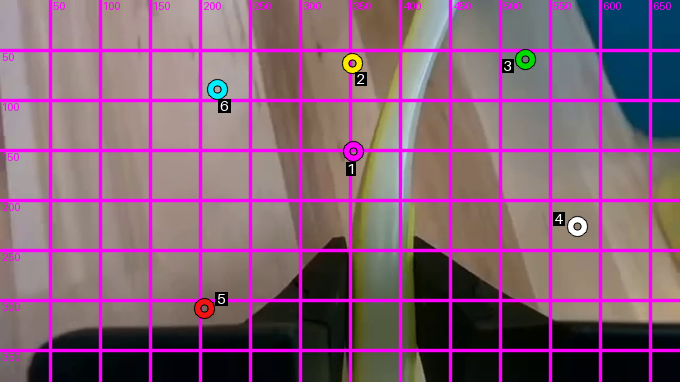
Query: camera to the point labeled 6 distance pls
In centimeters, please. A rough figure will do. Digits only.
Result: 13
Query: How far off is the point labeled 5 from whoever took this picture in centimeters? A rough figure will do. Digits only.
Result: 12
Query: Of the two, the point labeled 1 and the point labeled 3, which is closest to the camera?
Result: point labeled 1
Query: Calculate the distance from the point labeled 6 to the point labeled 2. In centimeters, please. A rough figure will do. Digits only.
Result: 6
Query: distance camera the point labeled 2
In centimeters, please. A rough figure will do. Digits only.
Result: 14
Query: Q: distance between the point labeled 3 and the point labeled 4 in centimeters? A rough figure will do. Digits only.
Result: 8
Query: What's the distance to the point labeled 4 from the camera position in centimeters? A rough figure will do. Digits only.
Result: 15
